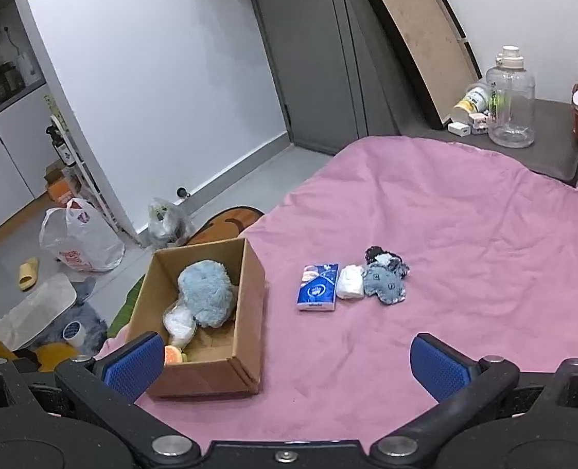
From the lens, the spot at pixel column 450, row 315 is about 456 millimeters away.
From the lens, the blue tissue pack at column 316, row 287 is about 537 millimeters away.
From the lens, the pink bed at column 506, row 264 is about 490 millimeters away.
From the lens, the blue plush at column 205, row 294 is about 507 millimeters away.
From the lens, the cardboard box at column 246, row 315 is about 458 millimeters away.
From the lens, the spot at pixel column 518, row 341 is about 392 millimeters away.
